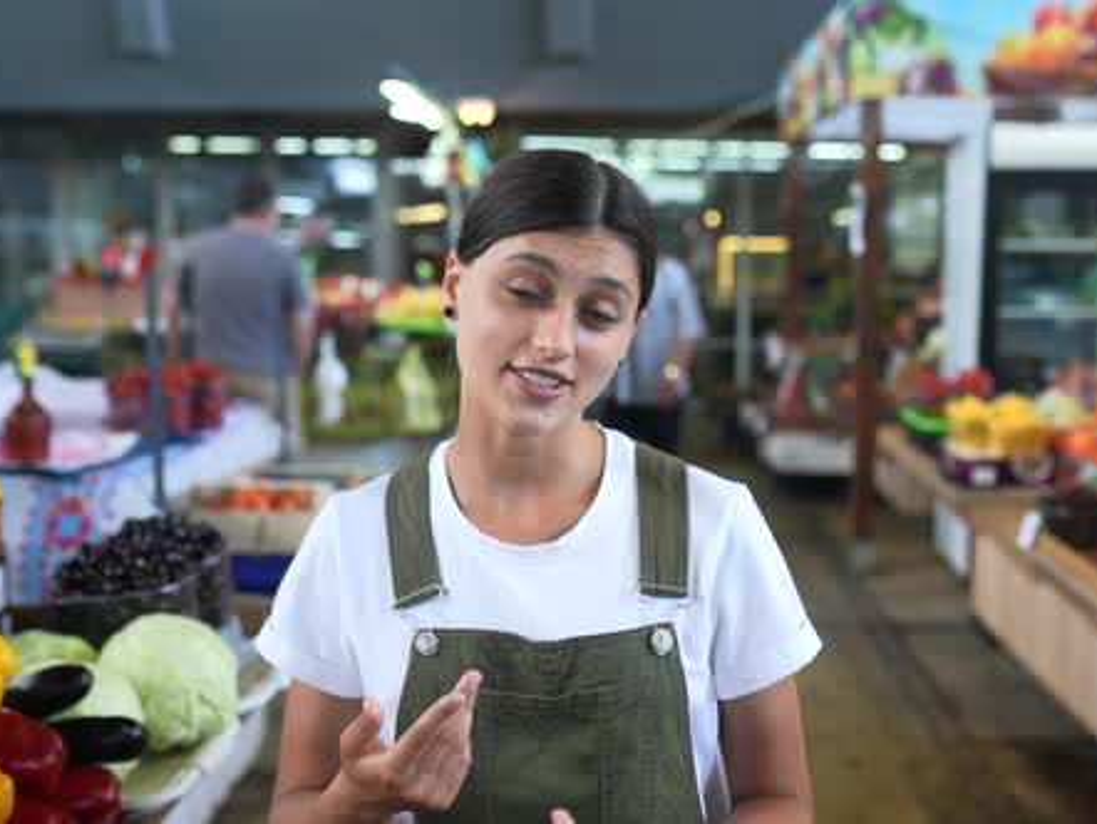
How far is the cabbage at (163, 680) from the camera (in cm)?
249.8
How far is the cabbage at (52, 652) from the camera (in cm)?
259.6
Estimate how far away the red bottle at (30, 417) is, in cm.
354.3
